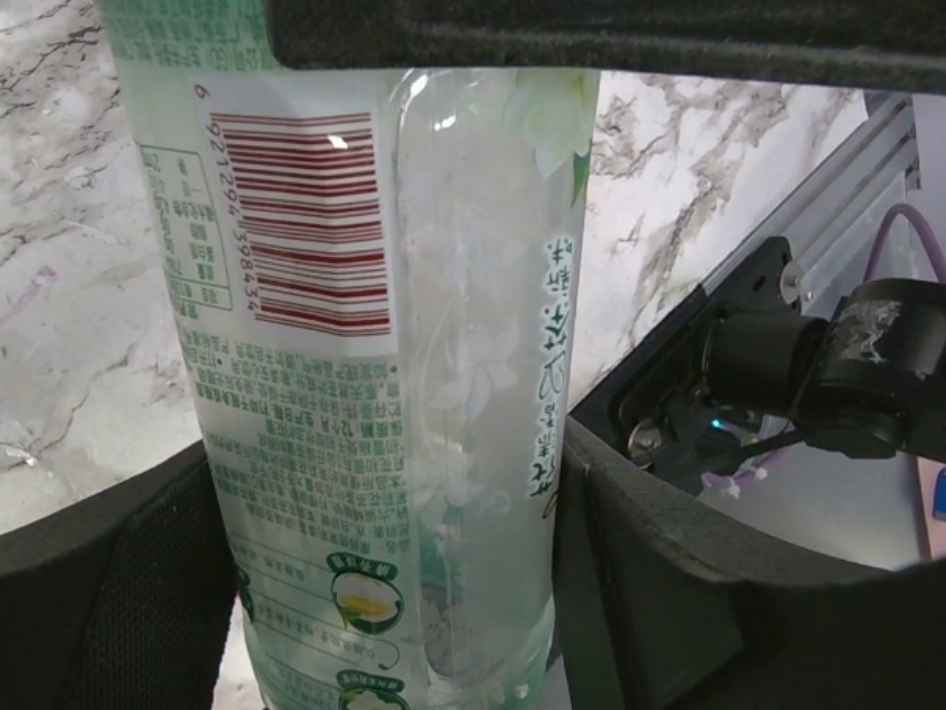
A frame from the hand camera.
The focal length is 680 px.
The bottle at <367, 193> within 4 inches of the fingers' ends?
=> yes
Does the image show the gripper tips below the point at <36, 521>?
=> no
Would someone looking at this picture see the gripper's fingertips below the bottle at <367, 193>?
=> yes
